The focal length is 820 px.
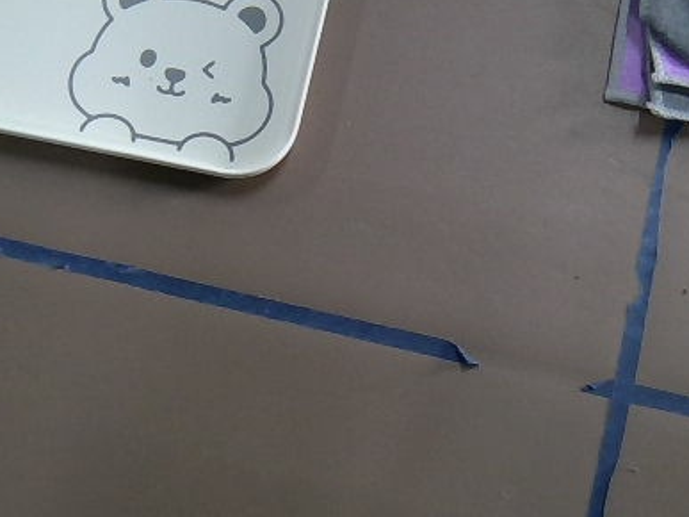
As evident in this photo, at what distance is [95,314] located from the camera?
16.91 inches

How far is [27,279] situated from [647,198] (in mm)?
329

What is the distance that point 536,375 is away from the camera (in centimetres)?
41.6

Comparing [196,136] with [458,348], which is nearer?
[458,348]

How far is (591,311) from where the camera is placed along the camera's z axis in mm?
423

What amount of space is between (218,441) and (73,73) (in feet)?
0.710

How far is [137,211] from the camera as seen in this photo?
1.449 feet

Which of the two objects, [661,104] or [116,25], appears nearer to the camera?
[661,104]

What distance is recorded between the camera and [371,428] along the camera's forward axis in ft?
1.352

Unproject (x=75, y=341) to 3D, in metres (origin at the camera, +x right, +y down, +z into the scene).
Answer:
(-0.140, 0.043, 0.427)

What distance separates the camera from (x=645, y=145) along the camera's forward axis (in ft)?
1.451

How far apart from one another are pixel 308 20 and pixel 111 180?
13.9 centimetres

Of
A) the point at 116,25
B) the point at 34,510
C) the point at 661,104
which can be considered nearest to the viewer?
the point at 34,510

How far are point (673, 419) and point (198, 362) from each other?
0.243 metres

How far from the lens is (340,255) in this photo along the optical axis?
433mm

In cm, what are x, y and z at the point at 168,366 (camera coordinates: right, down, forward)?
(-9.1, 5.6, 42.2)

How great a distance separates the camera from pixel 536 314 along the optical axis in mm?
423

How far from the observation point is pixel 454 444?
40.9cm

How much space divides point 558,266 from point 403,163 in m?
0.098

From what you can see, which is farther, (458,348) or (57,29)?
(57,29)

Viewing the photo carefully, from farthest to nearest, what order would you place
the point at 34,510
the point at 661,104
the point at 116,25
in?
the point at 116,25
the point at 661,104
the point at 34,510

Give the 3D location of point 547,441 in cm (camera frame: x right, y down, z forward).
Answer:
(10.2, 9.2, 40.8)

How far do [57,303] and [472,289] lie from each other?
0.217m
